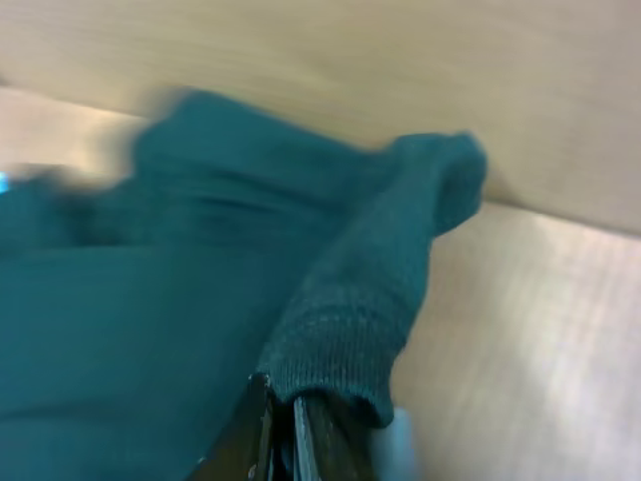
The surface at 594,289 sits 209 millimeters from the camera.
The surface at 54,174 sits 338 millimeters from the camera.
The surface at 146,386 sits 230 millimeters from the camera.
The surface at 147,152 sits 294 millimeters from the camera.
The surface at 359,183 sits 247 millimeters from the camera.
